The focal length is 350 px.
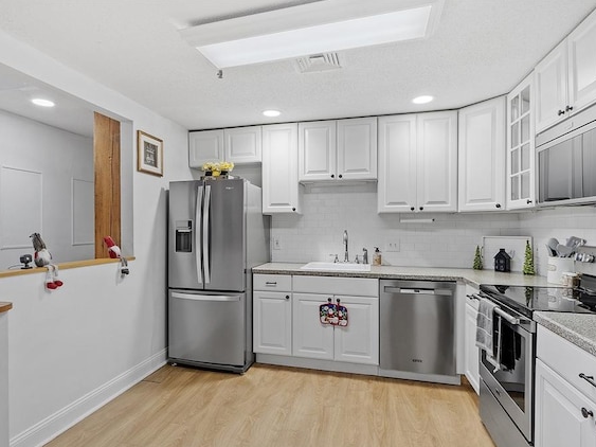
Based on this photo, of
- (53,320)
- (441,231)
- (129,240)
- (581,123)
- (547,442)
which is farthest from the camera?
(441,231)

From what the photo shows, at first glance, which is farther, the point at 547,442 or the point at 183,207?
the point at 183,207

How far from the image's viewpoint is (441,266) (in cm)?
353

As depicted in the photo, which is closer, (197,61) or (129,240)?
(197,61)

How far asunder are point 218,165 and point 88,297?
1573mm

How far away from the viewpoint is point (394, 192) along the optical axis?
3.35m

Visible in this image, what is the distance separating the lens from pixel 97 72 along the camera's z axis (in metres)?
2.40

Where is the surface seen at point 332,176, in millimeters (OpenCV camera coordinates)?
(338, -458, 3459)

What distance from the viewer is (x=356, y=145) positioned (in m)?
3.42

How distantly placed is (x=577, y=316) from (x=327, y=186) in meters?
2.54

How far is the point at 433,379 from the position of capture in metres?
2.98

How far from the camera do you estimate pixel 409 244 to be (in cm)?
361

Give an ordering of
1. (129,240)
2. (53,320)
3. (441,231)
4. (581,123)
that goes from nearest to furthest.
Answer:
1. (581,123)
2. (53,320)
3. (129,240)
4. (441,231)

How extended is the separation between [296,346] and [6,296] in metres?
2.19

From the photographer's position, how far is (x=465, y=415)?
8.14 feet

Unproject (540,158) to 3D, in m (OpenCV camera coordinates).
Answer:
(1.54, -0.41, 2.30)

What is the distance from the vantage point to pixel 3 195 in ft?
10.9

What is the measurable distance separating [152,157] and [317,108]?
5.08 ft

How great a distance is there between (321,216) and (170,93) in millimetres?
1886

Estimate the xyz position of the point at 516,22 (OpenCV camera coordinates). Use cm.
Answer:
(113, -104, 187)

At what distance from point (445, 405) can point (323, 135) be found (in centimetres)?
250

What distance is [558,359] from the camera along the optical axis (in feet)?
4.68

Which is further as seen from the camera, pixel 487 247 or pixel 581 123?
pixel 487 247
